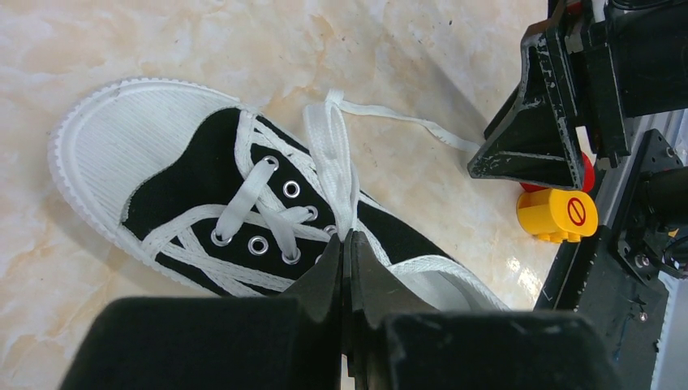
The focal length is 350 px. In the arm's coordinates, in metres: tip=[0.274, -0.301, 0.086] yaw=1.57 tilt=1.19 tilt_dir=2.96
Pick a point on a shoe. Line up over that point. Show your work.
Shoe: at (192, 182)
Spot straight below the gripper: (299, 256)
Gap right in the image ≈ -0.064 m
Gap up in the image ≈ 0.025 m
Image right, in the arm's axes = (cos(yaw), sin(yaw)) = (cos(1.57), sin(1.57)) = (0.001, 1.000)
Image up, in the arm's axes = (-sin(yaw), cos(yaw)) = (-1.000, 0.001)
Move = gap right × image right + gap up × image up = -0.064 × (0.001, 1.000) + 0.025 × (-1.000, 0.001) = (-0.025, -0.064) m
Goal = tip + move = (0.274, -0.301) + (-0.025, -0.064) = (0.249, -0.365) m
Distance to move = √((-0.025)² + (-0.064)²) = 0.069 m
Lined up to begin with (within 0.02 m)? 0.069 ≥ 0.02, so no
